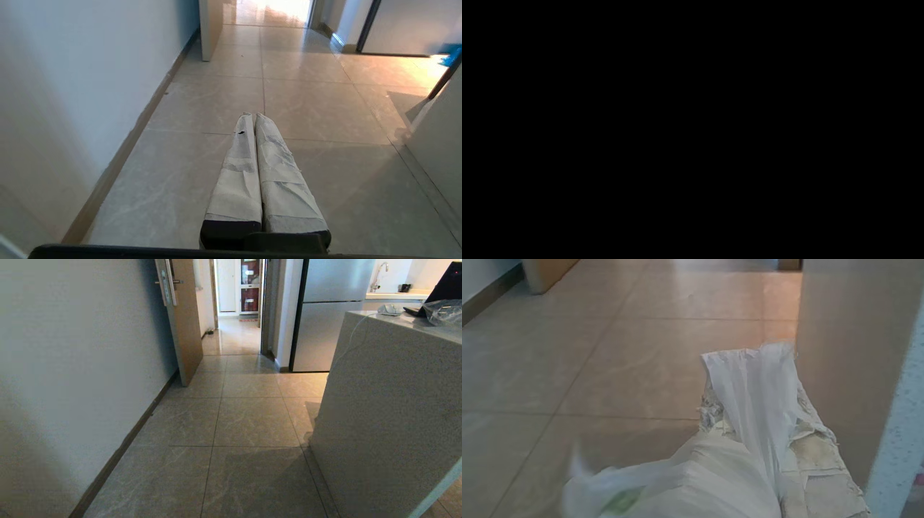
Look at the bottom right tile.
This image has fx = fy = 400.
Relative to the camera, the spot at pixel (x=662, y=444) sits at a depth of 108 cm.
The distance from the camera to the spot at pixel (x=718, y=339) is 152 cm.
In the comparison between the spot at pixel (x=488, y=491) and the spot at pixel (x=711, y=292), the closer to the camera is the spot at pixel (x=488, y=491).
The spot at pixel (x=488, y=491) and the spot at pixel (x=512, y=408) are 32 cm apart.
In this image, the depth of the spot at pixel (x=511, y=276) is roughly 202 cm.
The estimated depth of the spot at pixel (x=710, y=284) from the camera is 195 cm.
